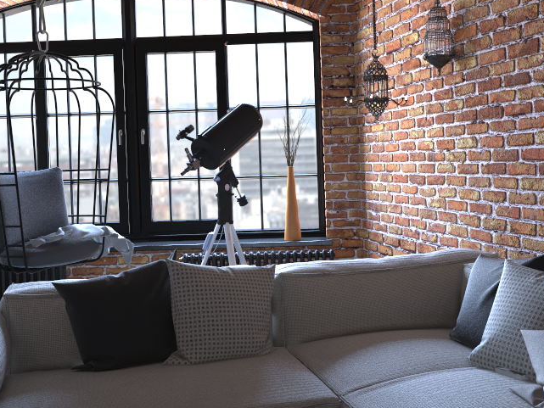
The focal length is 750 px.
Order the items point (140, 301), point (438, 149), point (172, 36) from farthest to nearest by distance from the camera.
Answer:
point (172, 36), point (438, 149), point (140, 301)

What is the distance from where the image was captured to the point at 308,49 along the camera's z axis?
140 ft

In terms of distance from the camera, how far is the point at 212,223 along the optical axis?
571 centimetres

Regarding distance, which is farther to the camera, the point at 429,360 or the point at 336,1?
the point at 336,1

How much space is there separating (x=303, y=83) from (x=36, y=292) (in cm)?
4077

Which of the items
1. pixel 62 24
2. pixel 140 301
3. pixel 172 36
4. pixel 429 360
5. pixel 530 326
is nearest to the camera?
pixel 530 326

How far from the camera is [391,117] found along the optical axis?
472 cm

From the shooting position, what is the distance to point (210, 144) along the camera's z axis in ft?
14.5

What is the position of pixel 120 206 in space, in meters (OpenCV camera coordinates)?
(-1.14, 0.02, 5.74)

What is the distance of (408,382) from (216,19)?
42132 mm

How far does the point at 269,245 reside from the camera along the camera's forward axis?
5.37 metres

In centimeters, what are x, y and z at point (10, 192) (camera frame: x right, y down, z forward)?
(-140, -6, 407)

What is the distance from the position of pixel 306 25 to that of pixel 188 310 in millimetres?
41410

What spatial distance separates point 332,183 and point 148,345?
2873 millimetres

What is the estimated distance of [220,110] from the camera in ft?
18.5

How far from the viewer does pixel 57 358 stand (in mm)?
2822

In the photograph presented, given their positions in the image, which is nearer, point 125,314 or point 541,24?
point 125,314

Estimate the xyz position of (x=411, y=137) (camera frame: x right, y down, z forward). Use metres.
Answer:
(0.83, -0.39, 4.45)

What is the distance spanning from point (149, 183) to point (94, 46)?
1118 mm

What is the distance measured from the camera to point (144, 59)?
566 cm

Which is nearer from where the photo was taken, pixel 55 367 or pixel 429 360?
pixel 429 360

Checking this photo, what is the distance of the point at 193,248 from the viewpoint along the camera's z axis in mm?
5407

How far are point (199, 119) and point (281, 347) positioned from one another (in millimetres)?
40686
